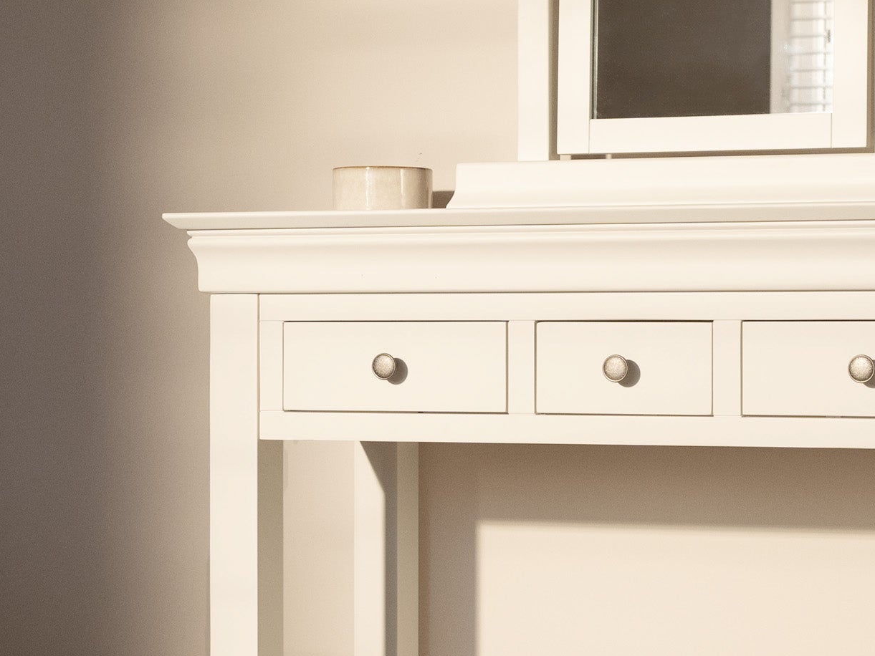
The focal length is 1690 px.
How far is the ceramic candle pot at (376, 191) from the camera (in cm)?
225.0
